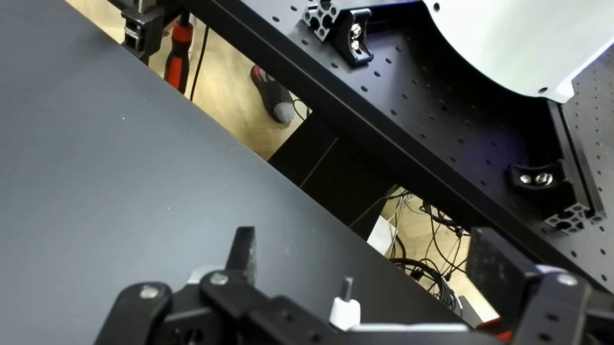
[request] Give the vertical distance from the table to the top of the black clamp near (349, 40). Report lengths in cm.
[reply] approximately 9.5cm
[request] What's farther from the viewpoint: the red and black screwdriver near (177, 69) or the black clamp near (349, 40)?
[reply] the red and black screwdriver
